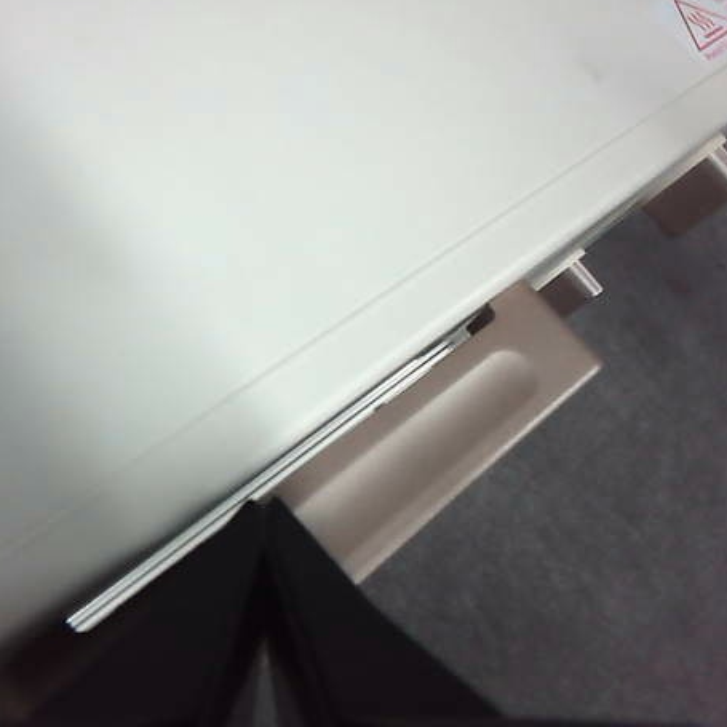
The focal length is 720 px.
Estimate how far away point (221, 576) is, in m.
0.094
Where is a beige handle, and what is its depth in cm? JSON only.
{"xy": [444, 440], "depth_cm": 14.2}
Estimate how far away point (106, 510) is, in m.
0.102
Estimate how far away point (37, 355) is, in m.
0.108
